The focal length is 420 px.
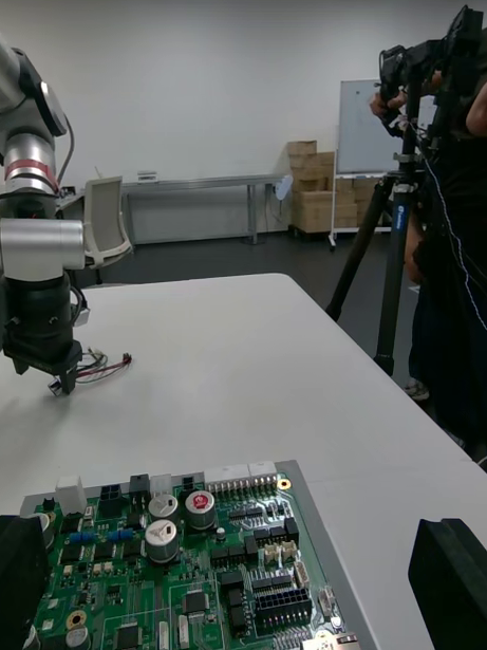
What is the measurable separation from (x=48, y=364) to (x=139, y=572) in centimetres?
44.2

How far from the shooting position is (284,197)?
4.96m

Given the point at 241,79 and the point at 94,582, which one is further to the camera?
the point at 241,79

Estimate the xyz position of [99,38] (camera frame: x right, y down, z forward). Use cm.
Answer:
(-145.0, -289.6, 414.8)

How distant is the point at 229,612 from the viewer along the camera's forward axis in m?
0.20

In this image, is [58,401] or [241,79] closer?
[58,401]

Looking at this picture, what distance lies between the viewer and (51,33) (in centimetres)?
406.9

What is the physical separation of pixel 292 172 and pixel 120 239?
2.59m

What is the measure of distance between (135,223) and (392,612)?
16.128ft

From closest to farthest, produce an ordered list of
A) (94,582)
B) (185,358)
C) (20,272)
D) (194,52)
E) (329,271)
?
(94,582), (20,272), (185,358), (329,271), (194,52)

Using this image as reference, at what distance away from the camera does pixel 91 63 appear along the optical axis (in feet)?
13.81

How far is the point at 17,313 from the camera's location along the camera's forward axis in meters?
0.55

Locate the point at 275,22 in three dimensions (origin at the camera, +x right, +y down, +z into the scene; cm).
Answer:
(33.4, -318.8, 437.3)

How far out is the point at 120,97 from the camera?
435.8 cm

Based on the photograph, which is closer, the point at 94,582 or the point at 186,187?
the point at 94,582

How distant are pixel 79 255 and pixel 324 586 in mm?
469

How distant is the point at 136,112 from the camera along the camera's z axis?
443.3cm

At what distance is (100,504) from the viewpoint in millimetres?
261

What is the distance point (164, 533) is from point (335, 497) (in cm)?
27.5

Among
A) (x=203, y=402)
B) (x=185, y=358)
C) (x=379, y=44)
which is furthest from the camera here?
(x=379, y=44)

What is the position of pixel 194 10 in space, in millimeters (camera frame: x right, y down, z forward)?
(-493, -3203, 4198)

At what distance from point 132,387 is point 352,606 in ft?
1.78

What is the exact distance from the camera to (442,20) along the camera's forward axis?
464.4 cm
